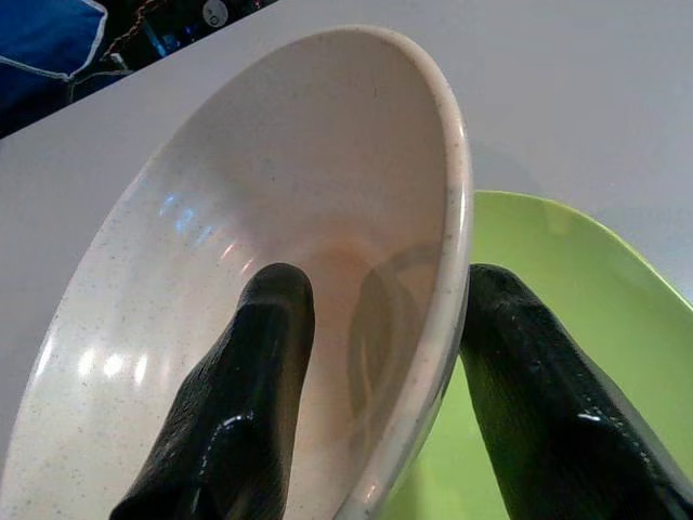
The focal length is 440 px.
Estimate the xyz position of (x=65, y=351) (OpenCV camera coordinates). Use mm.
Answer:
(-107, 37, 162)

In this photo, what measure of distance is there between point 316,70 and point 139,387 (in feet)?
0.434

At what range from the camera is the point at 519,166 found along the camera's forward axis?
198 millimetres

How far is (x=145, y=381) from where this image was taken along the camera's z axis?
167 millimetres

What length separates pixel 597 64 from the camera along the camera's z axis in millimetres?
229

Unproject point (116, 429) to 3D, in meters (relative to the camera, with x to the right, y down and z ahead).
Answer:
(-0.084, 0.063, 0.155)

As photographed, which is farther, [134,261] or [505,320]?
[134,261]

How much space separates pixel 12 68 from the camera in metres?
0.536

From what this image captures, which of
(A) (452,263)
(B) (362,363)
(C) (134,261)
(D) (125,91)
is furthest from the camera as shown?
(D) (125,91)

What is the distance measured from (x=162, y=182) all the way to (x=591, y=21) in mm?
255

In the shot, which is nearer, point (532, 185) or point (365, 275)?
point (365, 275)

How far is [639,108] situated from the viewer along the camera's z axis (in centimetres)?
20.0

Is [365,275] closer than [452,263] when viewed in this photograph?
No

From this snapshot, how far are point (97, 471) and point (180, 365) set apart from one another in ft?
0.141

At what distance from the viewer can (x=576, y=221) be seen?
0.165 metres

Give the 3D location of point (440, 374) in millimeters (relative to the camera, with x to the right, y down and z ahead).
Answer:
(13, 17, 62)

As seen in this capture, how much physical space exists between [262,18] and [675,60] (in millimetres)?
379

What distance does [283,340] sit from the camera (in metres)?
0.073

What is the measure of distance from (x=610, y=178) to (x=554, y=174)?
0.021 metres

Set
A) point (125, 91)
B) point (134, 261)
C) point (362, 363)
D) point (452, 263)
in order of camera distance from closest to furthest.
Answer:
point (452, 263)
point (362, 363)
point (134, 261)
point (125, 91)

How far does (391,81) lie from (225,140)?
3.31 inches

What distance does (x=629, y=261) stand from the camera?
0.146 metres

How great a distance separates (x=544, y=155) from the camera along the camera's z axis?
0.648ft
